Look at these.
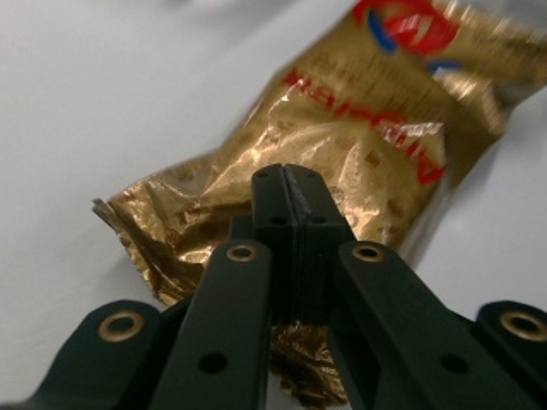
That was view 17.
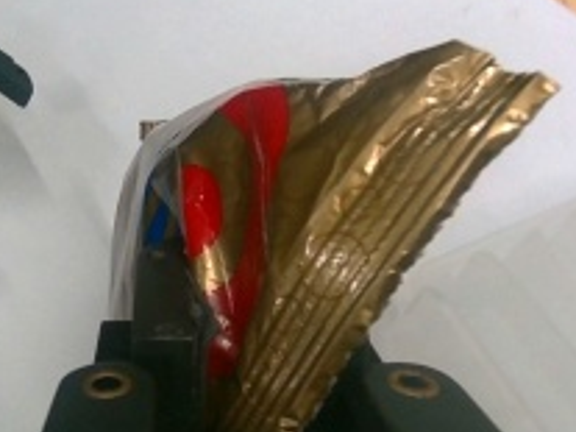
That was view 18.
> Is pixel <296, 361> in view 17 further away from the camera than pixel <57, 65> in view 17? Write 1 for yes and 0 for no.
0
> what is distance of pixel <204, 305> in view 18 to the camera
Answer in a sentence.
From the look of it, pixel <204, 305> in view 18 is 8.2 centimetres from the camera.
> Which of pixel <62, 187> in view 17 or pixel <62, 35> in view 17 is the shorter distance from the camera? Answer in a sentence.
Of pixel <62, 35> in view 17 and pixel <62, 187> in view 17, the one nearer the lens is pixel <62, 187> in view 17.
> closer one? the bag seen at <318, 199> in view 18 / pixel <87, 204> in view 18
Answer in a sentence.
Checking the bag seen at <318, 199> in view 18 against pixel <87, 204> in view 18, the one with less depth is the bag seen at <318, 199> in view 18.
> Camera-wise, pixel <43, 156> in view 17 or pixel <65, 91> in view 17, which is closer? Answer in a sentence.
From the camera's viewpoint, the closer of pixel <43, 156> in view 17 and pixel <65, 91> in view 17 is pixel <43, 156> in view 17.
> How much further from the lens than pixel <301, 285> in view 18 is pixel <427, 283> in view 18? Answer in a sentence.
The difference in camera distance, pixel <427, 283> in view 18 minus pixel <301, 285> in view 18, is 23.4 centimetres.
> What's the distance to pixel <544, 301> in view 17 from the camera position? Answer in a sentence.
The distance between the camera and pixel <544, 301> in view 17 comes out to 13.7 centimetres.
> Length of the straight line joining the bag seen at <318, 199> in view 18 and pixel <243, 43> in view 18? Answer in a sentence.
The segment joining the bag seen at <318, 199> in view 18 and pixel <243, 43> in view 18 has a length of 34.3 centimetres.
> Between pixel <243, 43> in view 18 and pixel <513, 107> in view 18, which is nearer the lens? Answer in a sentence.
Between pixel <243, 43> in view 18 and pixel <513, 107> in view 18, the nearer to the camera turns out to be pixel <513, 107> in view 18.
